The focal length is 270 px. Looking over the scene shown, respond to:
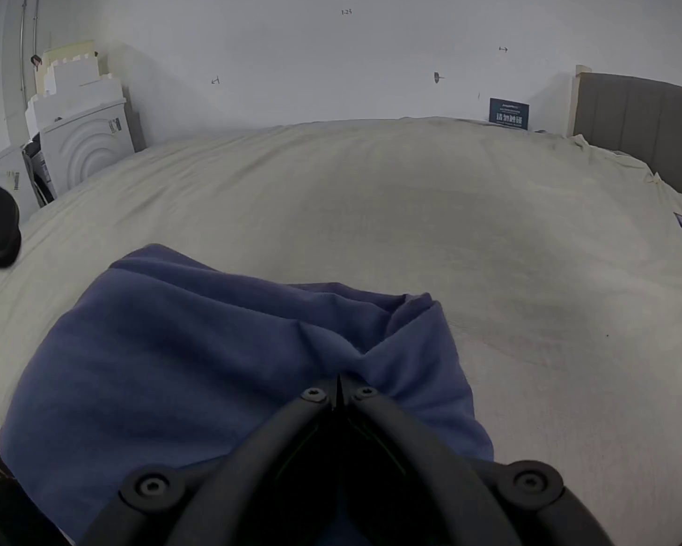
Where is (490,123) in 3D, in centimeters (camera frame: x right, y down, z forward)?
(57.6, -56.4, 80.7)

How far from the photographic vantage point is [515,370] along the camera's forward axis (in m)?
0.116

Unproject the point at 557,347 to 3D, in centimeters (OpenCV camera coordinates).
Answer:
(12.8, 4.6, 12.0)

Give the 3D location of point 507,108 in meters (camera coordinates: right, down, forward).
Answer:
(0.666, -0.647, 0.786)

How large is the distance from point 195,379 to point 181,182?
0.411 metres

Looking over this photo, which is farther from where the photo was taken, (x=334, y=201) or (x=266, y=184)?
(x=266, y=184)

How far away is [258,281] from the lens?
13.6cm

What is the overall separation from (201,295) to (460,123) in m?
0.942

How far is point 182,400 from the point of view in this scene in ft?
0.339

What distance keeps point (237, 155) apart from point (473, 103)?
90.9 centimetres

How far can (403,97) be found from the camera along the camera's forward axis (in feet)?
2.865

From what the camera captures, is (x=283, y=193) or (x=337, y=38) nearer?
(x=283, y=193)

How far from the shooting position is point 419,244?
0.676 feet

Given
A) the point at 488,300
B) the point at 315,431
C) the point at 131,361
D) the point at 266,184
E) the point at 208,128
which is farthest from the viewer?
the point at 208,128

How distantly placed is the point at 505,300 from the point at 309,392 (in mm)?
138

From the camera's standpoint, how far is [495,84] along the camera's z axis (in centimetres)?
74.5

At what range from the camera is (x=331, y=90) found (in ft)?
2.989

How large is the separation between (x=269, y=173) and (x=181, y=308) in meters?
0.300

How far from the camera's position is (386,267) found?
0.615 ft

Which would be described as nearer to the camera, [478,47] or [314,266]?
[314,266]

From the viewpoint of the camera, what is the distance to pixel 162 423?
96 millimetres

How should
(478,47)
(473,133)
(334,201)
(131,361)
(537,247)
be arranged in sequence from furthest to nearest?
(478,47), (473,133), (334,201), (537,247), (131,361)

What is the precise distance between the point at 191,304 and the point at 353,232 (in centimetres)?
14.5
